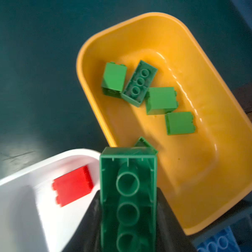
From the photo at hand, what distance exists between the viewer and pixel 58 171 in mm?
185

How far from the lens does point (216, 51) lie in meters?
0.262

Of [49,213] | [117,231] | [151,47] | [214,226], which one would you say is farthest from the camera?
[151,47]

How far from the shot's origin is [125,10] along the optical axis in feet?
0.860

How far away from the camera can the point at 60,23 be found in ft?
0.816

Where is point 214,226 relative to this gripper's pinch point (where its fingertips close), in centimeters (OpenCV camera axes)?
(9.2, 5.2, 5.5)

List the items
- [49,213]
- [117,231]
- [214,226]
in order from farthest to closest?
[49,213] > [214,226] > [117,231]

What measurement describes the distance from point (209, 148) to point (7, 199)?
275 millimetres

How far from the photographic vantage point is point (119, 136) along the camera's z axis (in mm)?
220

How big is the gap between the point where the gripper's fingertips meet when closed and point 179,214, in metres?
0.116

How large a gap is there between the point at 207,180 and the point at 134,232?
180 mm

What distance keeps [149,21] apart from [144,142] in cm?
16.2

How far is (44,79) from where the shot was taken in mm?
231

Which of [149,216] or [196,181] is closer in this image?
[149,216]

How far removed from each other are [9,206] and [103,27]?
0.945ft

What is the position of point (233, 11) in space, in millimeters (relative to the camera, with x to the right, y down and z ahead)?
(226, -224, 281)

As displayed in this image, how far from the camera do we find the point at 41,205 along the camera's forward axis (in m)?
0.201

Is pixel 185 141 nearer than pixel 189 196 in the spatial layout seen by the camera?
No

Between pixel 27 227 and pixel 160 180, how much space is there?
0.616 feet

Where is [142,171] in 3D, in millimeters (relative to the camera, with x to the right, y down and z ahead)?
(9, 24, 81)

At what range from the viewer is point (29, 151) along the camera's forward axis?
0.697 ft

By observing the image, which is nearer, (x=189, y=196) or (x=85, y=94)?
(x=189, y=196)

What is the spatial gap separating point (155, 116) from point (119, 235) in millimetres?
179

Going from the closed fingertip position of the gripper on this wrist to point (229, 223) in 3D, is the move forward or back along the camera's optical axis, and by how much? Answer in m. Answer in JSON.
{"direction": "forward", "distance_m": 0.058}

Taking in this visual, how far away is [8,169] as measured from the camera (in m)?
0.207

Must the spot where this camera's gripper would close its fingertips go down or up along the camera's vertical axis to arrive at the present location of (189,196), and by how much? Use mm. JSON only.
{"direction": "down", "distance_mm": 48}

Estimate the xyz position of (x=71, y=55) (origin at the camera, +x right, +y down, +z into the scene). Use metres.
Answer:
(-0.095, -0.118, 0.241)
